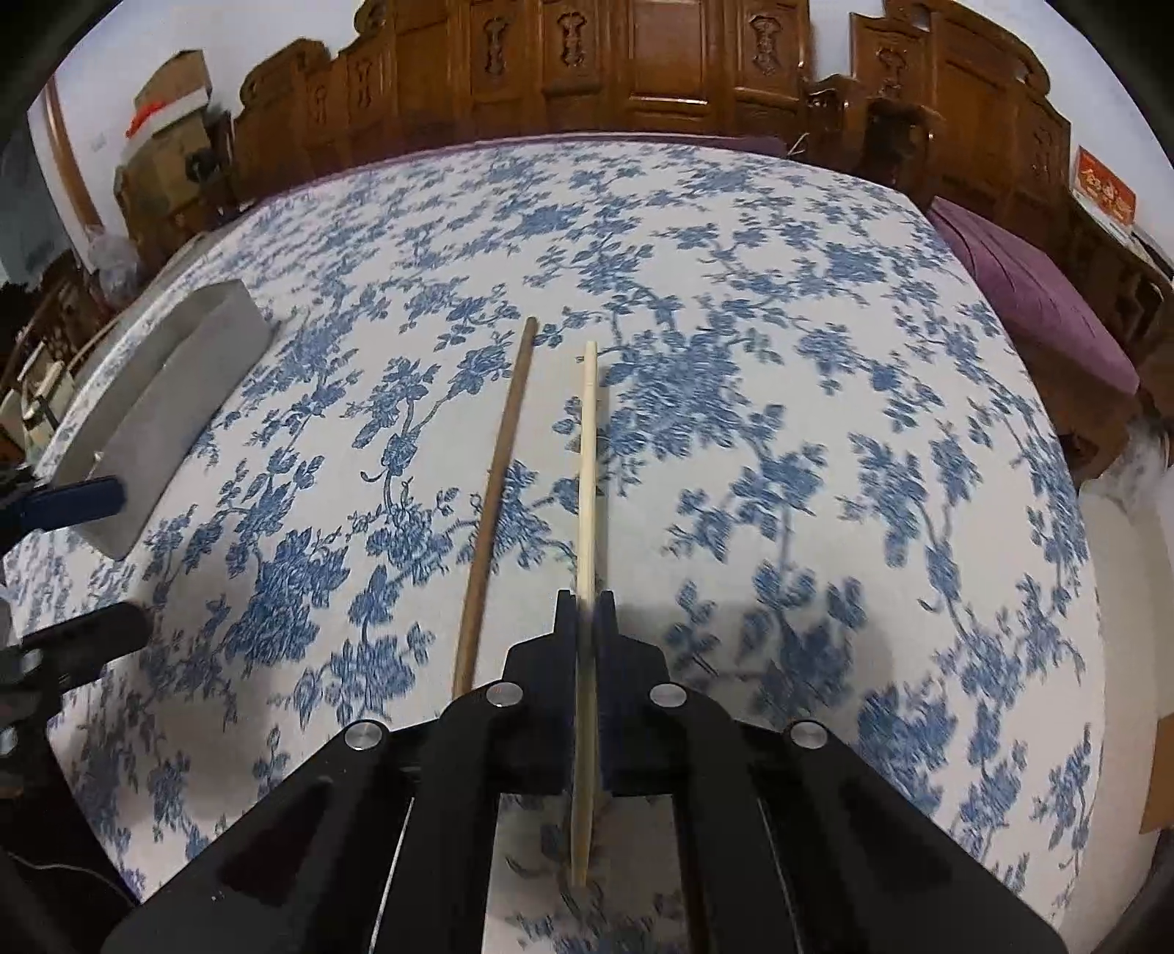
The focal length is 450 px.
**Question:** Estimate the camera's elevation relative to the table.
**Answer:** about 14 centimetres

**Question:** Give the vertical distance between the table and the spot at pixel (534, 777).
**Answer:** about 6 centimetres

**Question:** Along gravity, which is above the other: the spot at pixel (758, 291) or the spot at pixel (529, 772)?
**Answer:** the spot at pixel (529, 772)

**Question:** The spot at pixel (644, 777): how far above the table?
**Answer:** about 6 centimetres

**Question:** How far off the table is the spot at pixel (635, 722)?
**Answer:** about 5 centimetres

